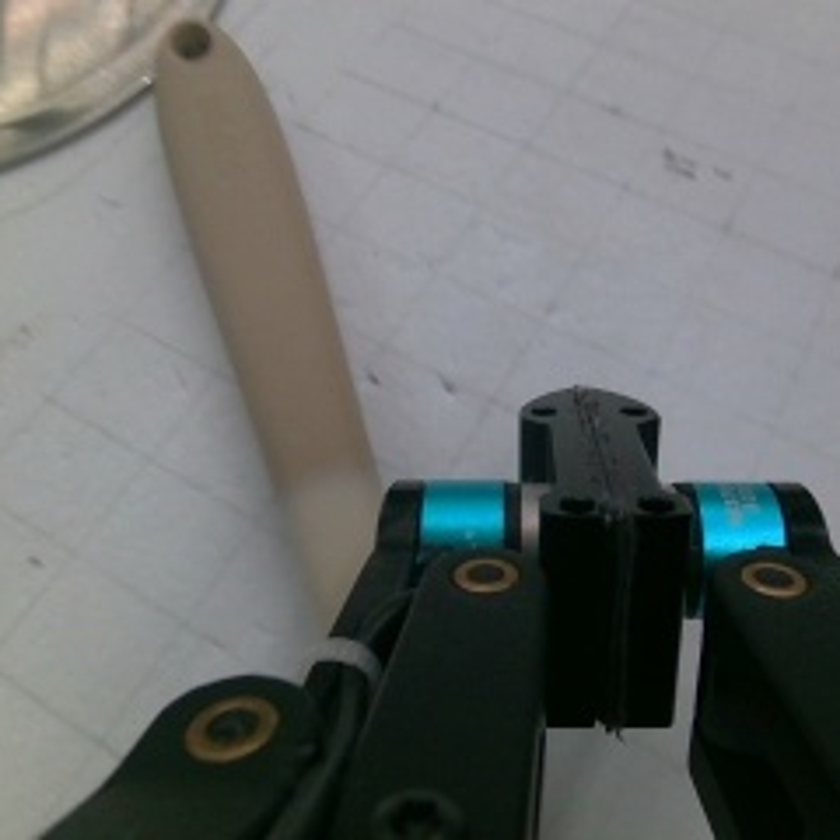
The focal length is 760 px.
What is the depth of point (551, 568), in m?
0.074
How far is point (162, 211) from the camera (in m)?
0.159
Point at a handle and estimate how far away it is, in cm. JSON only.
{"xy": [264, 299], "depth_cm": 13.5}
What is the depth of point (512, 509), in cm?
7.9
